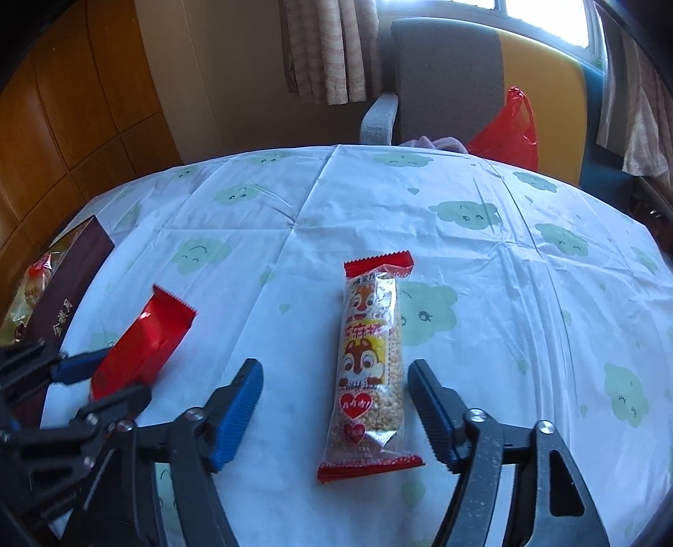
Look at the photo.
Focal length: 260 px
distance camera the point at (390, 368)
(A) 10 cm (B) 7 cm

(A)

distance camera the point at (343, 124)
(A) 297 cm (B) 62 cm (C) 176 cm (D) 105 cm

(D)

distance camera the point at (545, 242)
(A) 28 cm (B) 17 cm

(B)

